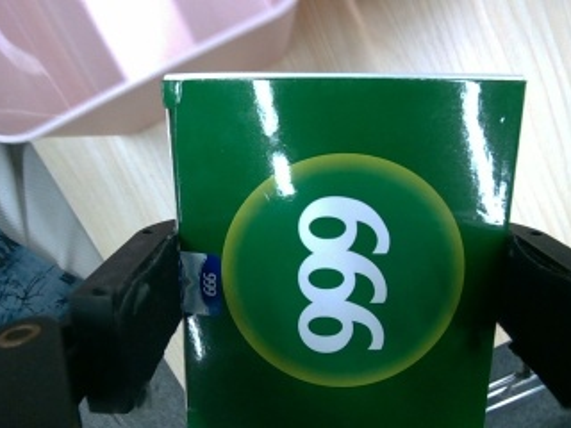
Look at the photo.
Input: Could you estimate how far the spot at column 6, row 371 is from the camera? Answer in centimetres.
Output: 5.5 centimetres
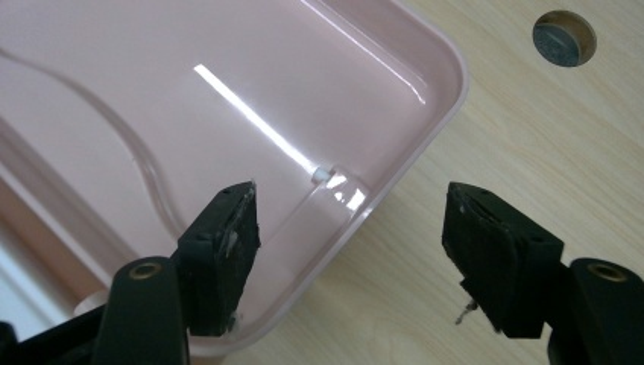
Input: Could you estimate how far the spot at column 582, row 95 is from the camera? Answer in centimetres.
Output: 24.7 centimetres
